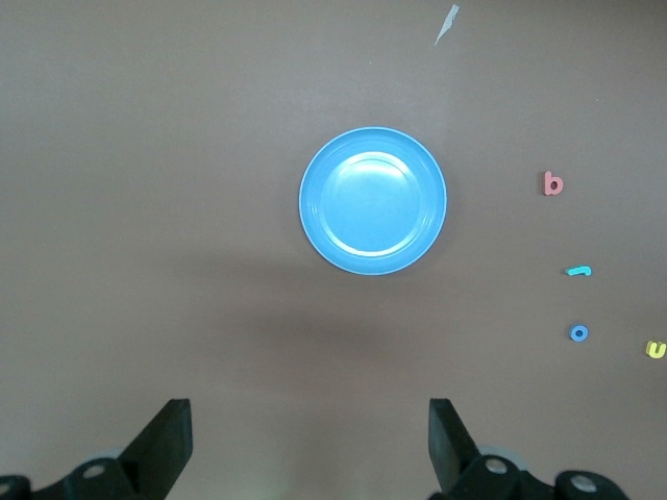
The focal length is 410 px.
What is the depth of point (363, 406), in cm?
61.2
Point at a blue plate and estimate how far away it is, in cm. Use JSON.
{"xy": [373, 192], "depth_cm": 55.5}
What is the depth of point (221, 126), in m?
0.542
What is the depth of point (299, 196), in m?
0.537
